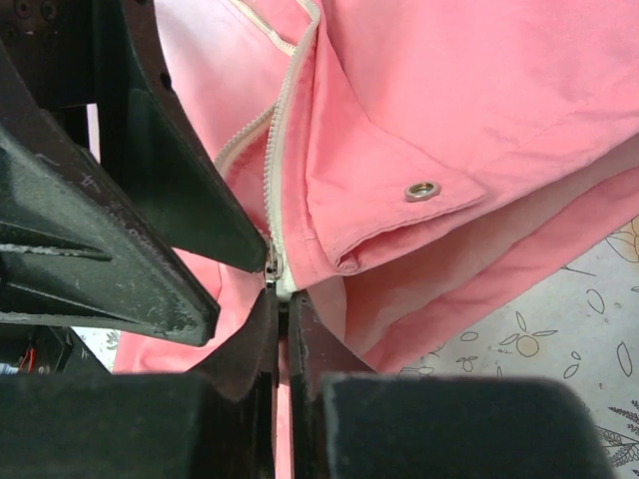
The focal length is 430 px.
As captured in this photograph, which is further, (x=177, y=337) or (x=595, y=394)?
(x=595, y=394)

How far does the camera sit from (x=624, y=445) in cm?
17.3

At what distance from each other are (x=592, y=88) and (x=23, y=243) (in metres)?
0.213

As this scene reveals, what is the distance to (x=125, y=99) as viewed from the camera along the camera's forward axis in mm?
151

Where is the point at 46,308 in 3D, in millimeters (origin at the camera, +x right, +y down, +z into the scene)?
(-82, 21, 123)

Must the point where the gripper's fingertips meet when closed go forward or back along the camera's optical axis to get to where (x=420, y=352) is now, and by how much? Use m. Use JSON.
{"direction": "forward", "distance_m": 0.079}

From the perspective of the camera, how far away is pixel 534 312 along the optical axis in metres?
0.203

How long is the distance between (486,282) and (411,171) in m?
0.080

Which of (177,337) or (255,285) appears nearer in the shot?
(177,337)

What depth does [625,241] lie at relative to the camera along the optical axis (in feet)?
0.628

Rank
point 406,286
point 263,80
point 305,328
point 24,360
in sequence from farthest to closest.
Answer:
point 24,360 > point 263,80 > point 406,286 > point 305,328

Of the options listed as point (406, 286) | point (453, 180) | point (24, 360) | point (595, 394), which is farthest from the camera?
point (24, 360)

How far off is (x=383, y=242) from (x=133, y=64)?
10.6 centimetres

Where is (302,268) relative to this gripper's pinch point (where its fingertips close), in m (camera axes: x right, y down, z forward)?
(0.007, -0.011, -0.011)

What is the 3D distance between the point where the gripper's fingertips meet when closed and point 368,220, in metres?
0.039

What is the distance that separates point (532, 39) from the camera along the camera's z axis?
201mm

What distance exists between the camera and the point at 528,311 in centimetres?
20.5

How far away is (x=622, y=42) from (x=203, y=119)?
0.883ft

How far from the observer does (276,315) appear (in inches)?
4.55

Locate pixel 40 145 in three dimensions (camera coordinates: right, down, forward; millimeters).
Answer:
(-70, -24, 102)

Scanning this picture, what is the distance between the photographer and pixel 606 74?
7.17 inches

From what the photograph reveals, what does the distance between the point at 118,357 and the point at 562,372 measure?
291 millimetres

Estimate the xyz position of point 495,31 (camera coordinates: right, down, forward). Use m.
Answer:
(0.083, -0.098, 0.210)

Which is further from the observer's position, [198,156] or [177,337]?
[198,156]

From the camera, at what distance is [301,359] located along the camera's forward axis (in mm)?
87

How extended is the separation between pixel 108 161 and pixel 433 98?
14.9cm

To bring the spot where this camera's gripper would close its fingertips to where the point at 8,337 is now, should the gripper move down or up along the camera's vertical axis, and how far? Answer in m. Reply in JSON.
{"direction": "down", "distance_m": 0.091}
